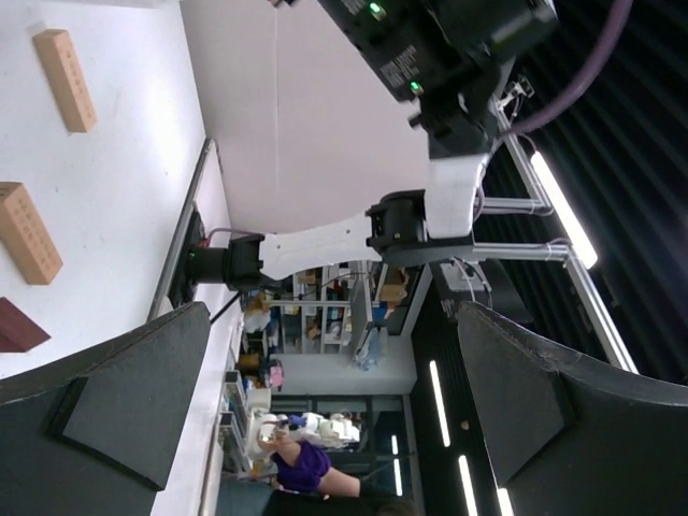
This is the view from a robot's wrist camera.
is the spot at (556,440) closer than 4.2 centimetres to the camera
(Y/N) N
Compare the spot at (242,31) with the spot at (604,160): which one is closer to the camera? the spot at (242,31)
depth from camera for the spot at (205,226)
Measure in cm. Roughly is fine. ~81 centimetres
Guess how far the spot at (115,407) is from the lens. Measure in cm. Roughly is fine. ~9 centimetres
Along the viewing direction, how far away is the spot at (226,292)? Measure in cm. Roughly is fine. ~105 centimetres
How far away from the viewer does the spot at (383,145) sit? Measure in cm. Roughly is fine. ~90 centimetres
